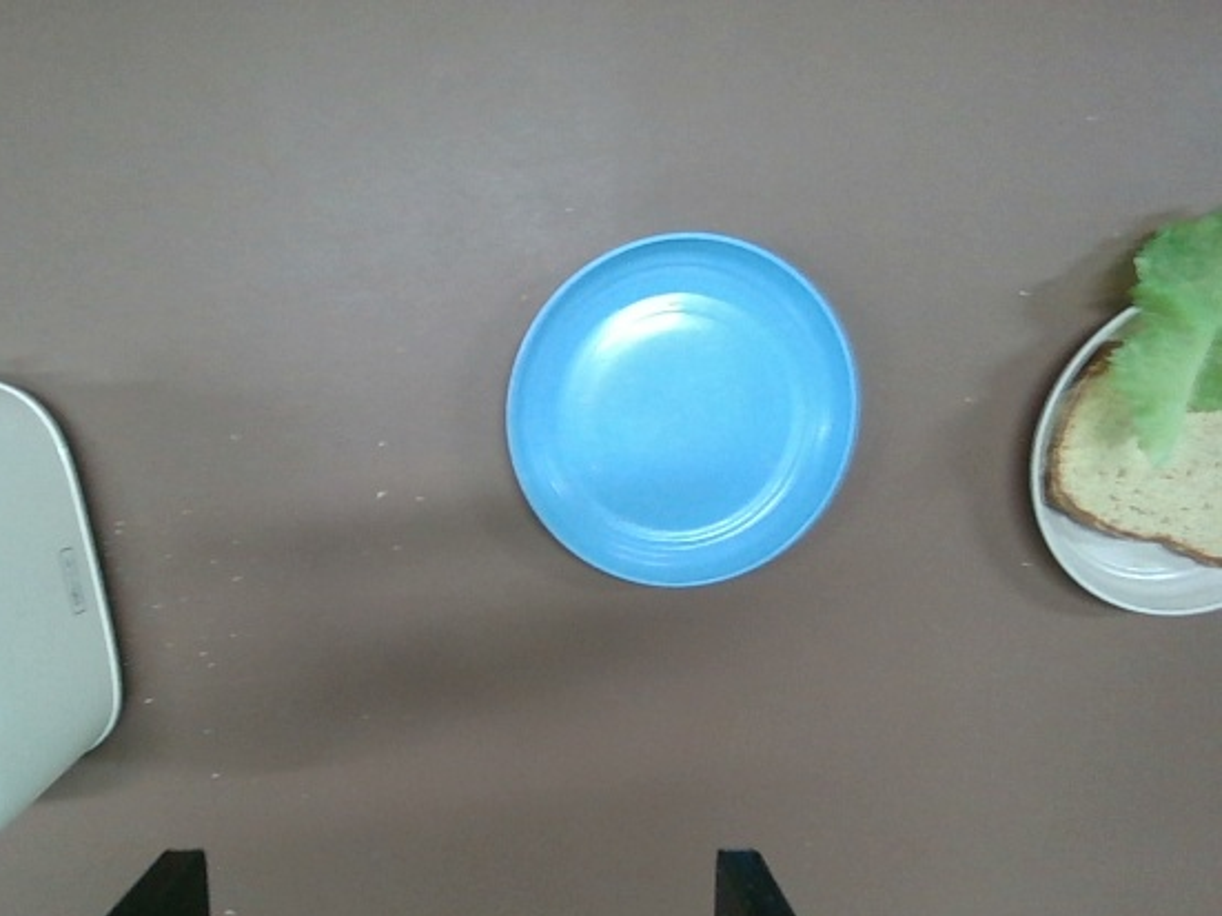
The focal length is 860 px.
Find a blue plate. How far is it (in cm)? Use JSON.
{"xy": [681, 393], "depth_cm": 49.8}
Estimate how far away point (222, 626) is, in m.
0.53
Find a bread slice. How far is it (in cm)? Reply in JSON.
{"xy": [1101, 482], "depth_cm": 49.9}
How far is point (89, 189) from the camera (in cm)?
47.1
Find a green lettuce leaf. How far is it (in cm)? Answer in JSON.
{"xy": [1165, 367], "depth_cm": 46.3}
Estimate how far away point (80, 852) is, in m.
0.56
